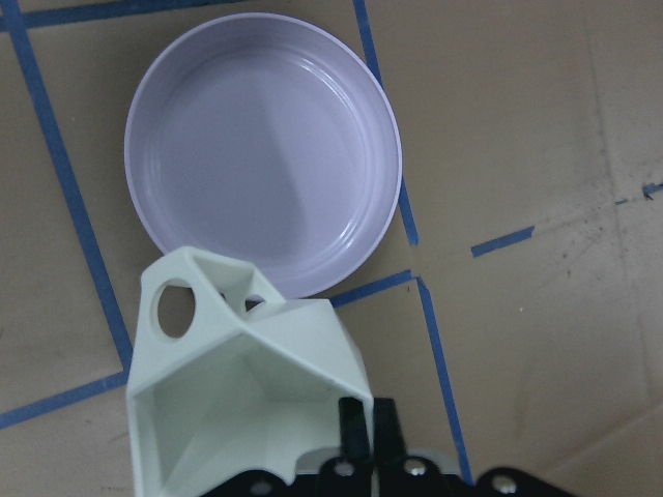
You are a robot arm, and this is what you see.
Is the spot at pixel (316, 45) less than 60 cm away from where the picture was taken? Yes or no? yes
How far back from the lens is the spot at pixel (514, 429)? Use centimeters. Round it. around 47 cm
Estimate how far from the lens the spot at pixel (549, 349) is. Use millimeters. around 476 mm
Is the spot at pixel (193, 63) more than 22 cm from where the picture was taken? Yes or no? yes
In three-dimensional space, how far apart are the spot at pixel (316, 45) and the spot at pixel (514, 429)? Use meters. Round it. around 0.39 m
